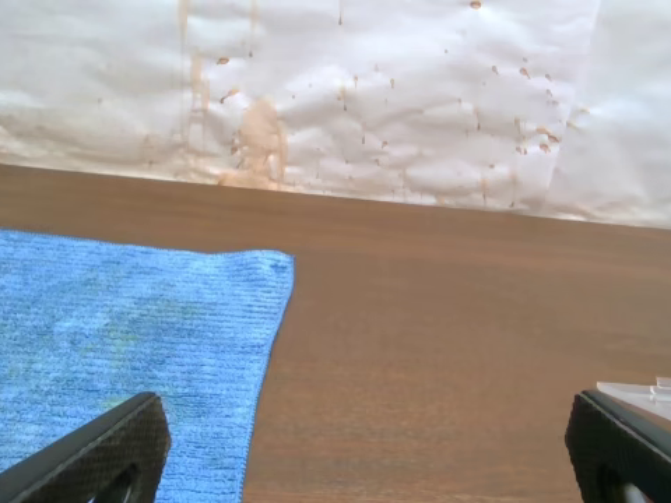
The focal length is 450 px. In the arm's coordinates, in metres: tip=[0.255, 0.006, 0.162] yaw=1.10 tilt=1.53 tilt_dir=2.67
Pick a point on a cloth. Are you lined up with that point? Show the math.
Cloth: pixel (69, 323)
Going straight down, the gripper lands: below the image
Error right in the image ≈ -0.220 m
Error up in the image ≈ 0.197 m
Image right, in the arm's axes = (cos(yaw), sin(yaw)) = (cos(1.10), sin(1.10)) = (0.454, 0.891)
Image up, in the arm's axes = (-sin(yaw), cos(yaw)) = (-0.891, 0.454)
Move = error right × image right + error up × image up = -0.220 × (0.454, 0.891) + 0.197 × (-0.891, 0.454) = (-0.275, -0.107) m
Goal = tip + move = (0.255, 0.006) + (-0.275, -0.107) = (-0.020, -0.101) m
Length of the move = √((-0.275)² + (-0.107)²) = 0.295 m
Lined up (within 0.02 m)? 0.295 ≥ 0.02, so no
